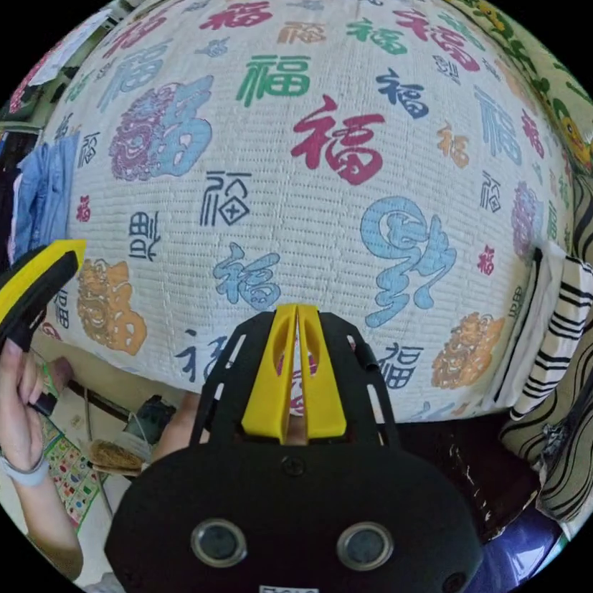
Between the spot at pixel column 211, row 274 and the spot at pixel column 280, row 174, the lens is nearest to the spot at pixel column 280, row 174.
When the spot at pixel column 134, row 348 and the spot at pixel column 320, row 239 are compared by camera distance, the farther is the spot at pixel column 134, row 348.
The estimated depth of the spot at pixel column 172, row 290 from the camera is 226 millimeters.
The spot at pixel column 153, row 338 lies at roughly 246 millimeters from the camera.
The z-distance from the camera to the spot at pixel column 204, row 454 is 43 millimeters.
